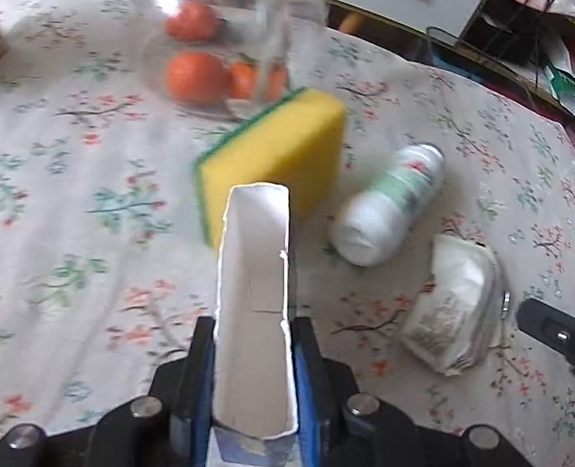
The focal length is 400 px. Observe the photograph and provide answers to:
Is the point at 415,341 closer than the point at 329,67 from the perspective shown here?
Yes

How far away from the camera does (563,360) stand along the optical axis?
247 millimetres

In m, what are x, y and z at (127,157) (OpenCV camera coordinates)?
(-0.093, -0.045, 0.219)

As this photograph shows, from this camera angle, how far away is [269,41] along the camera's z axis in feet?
0.56

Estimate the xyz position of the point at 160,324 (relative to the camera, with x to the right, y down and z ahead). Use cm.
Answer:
(-5.9, 4.3, 17.9)

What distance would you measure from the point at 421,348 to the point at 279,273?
13.2 cm

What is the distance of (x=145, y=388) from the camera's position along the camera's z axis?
6.36 inches

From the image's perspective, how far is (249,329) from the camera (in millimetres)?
110

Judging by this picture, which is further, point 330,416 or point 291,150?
point 291,150

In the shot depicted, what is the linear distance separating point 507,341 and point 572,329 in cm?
9.5

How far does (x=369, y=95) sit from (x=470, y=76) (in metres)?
0.63

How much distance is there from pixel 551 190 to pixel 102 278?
0.41 metres

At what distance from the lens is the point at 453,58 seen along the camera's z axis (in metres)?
0.79

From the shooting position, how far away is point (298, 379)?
9.2 centimetres

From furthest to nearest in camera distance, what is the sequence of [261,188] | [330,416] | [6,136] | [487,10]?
[487,10] > [6,136] > [261,188] > [330,416]

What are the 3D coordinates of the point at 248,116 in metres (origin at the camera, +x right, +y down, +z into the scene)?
(-0.023, -0.073, 0.243)

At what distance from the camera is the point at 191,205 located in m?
0.22

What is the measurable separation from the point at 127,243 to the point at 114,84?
0.13 metres

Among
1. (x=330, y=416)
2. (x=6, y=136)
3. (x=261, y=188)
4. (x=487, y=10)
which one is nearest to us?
(x=330, y=416)

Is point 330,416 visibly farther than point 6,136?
No

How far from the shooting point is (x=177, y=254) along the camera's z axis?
199 millimetres

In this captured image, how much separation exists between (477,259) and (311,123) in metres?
0.14

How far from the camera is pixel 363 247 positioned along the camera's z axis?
0.21 m
